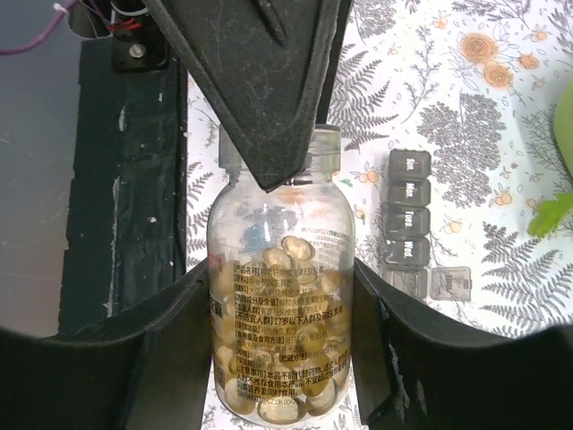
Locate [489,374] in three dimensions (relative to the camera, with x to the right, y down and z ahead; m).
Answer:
(0.028, 0.021, 0.048)

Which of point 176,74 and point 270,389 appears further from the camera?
point 176,74

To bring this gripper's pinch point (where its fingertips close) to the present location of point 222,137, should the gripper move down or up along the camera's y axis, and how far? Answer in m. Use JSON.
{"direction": "up", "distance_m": 0.044}

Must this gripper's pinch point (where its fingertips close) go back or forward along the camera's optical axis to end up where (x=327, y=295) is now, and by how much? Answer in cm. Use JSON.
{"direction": "back", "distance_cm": 4.2}

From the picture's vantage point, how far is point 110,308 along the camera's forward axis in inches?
13.68

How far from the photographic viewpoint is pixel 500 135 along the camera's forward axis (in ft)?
1.19

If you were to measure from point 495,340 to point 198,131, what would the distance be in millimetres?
376

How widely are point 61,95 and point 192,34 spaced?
432mm

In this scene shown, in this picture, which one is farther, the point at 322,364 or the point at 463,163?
the point at 463,163

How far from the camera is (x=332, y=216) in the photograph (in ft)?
0.35

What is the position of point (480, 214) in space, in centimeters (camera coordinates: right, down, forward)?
(19.0, -0.4, 34.3)

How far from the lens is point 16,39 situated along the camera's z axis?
44.9 centimetres

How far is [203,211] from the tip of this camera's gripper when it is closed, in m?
0.23

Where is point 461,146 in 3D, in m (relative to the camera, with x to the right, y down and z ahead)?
(0.182, -0.075, 0.363)

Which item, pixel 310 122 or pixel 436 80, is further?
pixel 436 80

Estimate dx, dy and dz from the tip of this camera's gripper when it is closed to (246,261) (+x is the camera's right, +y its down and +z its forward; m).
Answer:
(-0.011, -0.007, -0.044)

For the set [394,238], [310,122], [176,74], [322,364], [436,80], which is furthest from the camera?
[176,74]

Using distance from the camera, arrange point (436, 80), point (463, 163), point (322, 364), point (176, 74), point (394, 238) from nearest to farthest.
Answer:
point (322, 364) < point (394, 238) < point (463, 163) < point (436, 80) < point (176, 74)

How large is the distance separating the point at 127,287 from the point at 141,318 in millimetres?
302

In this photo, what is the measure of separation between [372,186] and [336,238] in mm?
264

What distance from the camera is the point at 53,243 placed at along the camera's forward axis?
0.37 meters

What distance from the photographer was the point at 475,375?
0.05 meters

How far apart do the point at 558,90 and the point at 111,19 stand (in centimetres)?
53.5

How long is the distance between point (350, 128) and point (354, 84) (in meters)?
0.06

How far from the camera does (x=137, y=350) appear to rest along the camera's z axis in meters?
0.07

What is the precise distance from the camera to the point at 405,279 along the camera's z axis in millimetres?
316

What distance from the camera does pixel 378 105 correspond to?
1.257 ft
